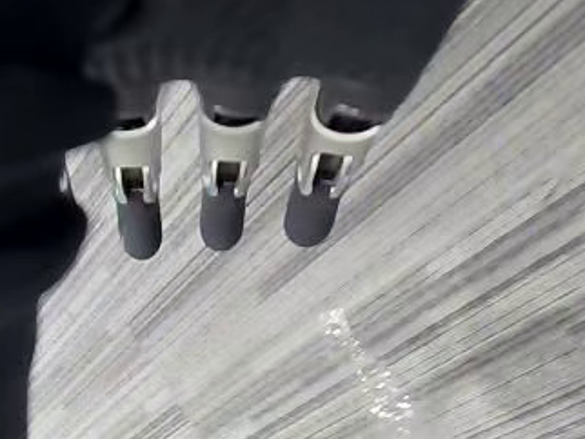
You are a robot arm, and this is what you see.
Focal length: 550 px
The range from the camera to the spot at pixel [97, 302] is 756 millimetres.
Relative to the camera, the spot at pixel [460, 398] sits at a depth of 549 millimetres.
The spot at pixel [89, 394] is farther from the camera than the spot at pixel [257, 278] by 154 millimetres.
The spot at pixel [464, 126] lies at roughly 527 millimetres from the camera.
From where the picture was taken, the spot at pixel [446, 367] is about 551 millimetres away.
Along the camera's viewing axis, the spot at pixel [324, 312] is 602 millimetres out.
